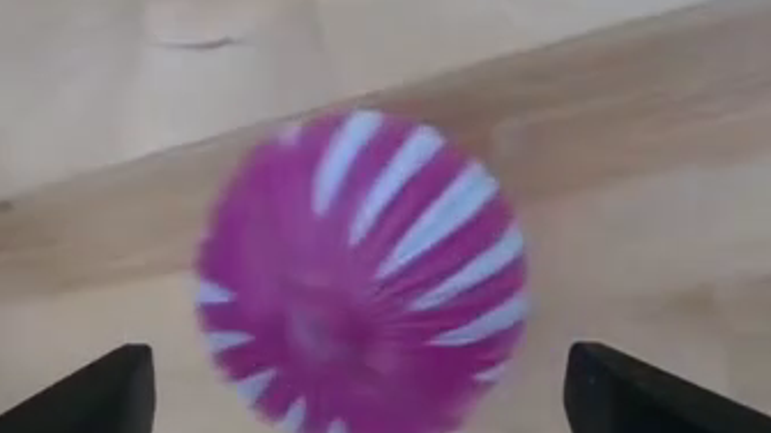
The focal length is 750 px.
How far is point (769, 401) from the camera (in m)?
0.128
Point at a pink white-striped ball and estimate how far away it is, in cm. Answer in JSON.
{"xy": [362, 302], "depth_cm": 10.2}
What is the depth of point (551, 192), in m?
0.131
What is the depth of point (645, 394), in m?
0.086
